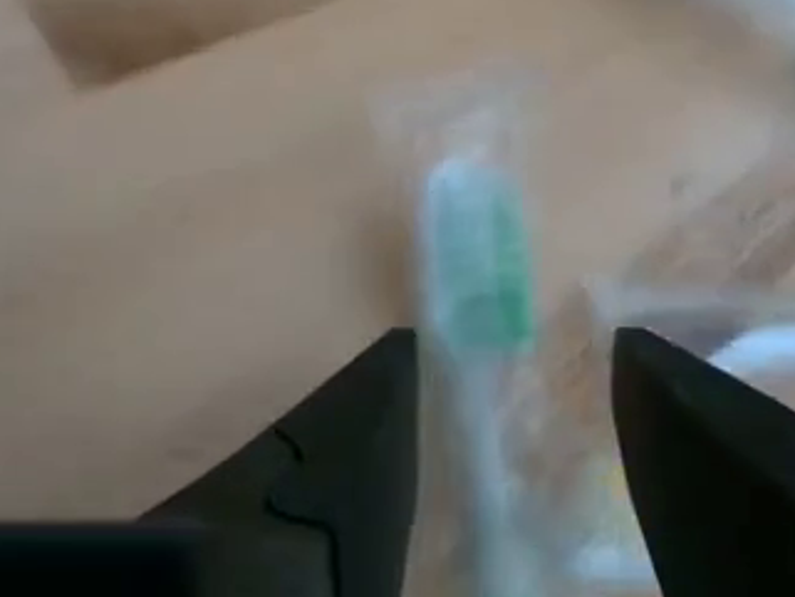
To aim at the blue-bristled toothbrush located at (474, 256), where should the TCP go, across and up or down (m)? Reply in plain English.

Shift 0.004m to the left and 0.002m up.

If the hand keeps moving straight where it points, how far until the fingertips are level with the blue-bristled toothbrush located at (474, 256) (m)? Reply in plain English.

The blue-bristled toothbrush located at (474, 256): 0.031m.

